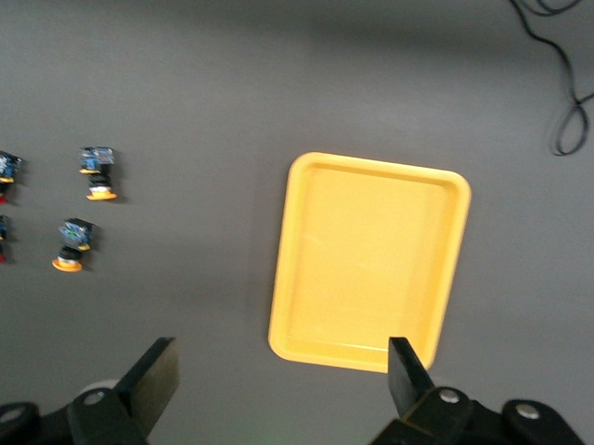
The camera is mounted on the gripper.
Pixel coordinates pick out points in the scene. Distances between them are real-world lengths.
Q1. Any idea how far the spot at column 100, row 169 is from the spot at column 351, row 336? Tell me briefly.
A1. Best guess: 47.5 cm.

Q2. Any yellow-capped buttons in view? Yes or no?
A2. Yes.

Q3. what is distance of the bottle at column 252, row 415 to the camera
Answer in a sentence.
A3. No bottle in view, so I can't say.

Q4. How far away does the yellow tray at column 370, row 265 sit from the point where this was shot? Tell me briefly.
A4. Close to 57.6 cm.

